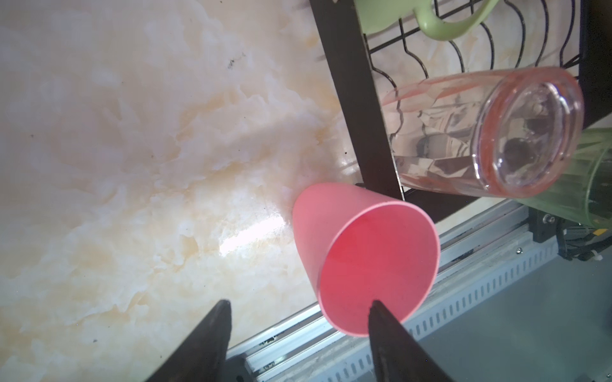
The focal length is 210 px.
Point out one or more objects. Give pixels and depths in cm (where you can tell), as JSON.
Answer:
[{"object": "loose pink tumbler", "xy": [364, 264]}, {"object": "dish rack", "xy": [351, 82], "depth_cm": 14.4}]

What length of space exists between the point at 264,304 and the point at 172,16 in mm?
247

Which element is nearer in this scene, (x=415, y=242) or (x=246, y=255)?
(x=415, y=242)

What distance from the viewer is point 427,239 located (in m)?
0.13

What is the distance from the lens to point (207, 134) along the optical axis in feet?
0.58

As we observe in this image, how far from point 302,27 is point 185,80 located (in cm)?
10.3

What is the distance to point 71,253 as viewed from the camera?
0.17 m

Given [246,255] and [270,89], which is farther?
[246,255]

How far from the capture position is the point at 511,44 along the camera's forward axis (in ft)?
0.75

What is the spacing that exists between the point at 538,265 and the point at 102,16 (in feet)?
1.88

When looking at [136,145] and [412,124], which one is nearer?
[412,124]

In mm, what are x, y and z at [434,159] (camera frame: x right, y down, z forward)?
(83, -18, 130)

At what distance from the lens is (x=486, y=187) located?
113 millimetres

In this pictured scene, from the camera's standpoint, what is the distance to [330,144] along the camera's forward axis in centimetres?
20.5

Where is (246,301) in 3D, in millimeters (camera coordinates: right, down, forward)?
(-52, 106, 219)

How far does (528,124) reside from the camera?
0.11 m

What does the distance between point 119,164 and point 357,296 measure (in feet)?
0.67

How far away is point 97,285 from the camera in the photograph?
0.591 feet
